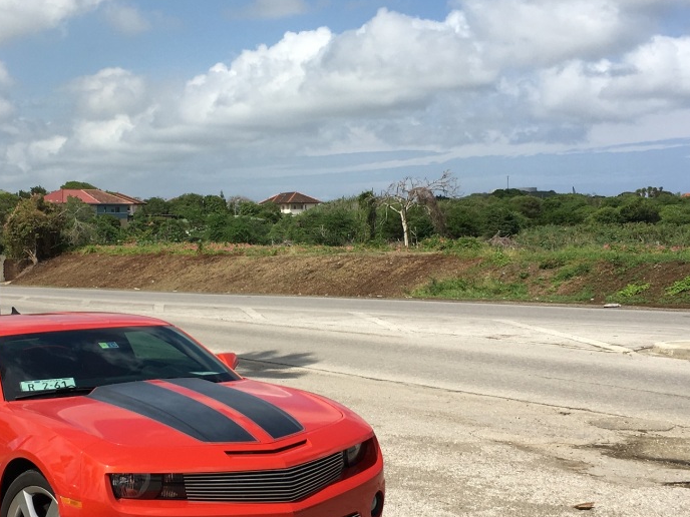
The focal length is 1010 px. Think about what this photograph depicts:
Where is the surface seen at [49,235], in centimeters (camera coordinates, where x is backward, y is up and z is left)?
(-5808, 132, 1731)

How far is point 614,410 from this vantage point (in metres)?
11.0

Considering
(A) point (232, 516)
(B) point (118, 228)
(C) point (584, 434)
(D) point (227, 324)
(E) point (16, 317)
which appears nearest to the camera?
(A) point (232, 516)

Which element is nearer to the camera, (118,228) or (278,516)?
(278,516)

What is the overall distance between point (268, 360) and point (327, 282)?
22.2 metres

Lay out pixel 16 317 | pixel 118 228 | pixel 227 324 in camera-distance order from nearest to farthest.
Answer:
1. pixel 16 317
2. pixel 227 324
3. pixel 118 228

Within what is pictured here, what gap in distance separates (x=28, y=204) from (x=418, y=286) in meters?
31.4

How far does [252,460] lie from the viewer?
469 cm

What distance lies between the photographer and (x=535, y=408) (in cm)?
1108

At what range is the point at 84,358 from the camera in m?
5.92

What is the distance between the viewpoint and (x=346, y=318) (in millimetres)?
24634

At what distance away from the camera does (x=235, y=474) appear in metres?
4.63

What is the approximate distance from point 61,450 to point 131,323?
76.3 inches

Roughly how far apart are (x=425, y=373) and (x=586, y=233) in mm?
25353

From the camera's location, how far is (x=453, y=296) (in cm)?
3315

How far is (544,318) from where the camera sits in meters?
23.5

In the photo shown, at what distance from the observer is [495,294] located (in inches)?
1289

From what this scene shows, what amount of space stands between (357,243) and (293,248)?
9.66ft

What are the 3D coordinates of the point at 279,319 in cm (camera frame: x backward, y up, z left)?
(-2496, -151, 164)

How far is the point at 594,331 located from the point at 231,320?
362 inches

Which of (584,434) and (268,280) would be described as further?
(268,280)

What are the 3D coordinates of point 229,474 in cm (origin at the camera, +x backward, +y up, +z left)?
(-462, -100, 54)

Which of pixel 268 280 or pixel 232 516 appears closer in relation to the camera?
pixel 232 516
